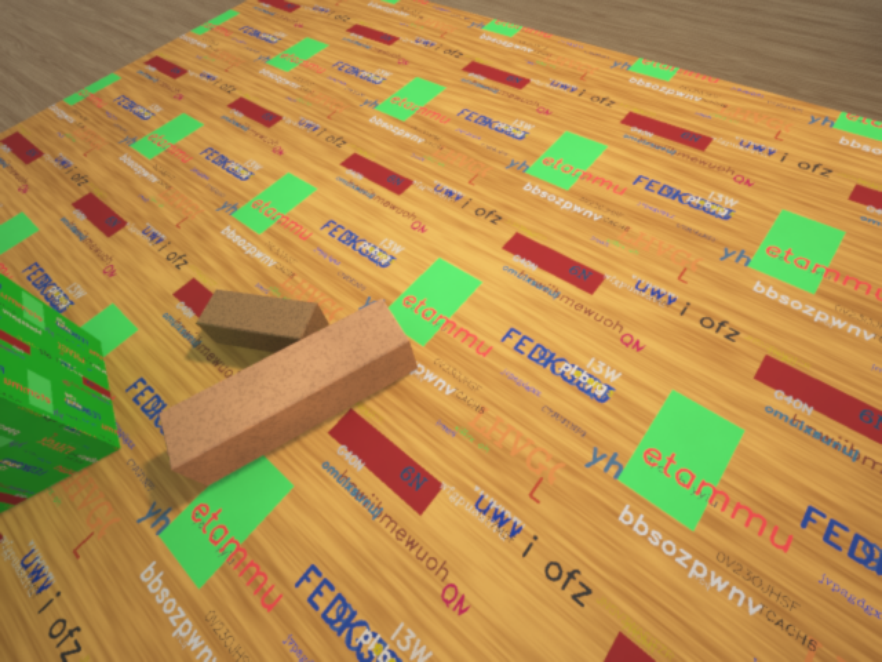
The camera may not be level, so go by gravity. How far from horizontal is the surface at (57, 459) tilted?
90°
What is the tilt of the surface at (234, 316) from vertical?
90°
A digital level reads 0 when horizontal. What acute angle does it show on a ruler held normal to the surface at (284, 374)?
90°
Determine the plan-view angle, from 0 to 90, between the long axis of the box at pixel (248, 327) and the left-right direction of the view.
13°
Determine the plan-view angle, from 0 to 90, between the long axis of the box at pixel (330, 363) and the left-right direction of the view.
30°
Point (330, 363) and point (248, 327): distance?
6 centimeters
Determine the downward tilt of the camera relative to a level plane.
58°
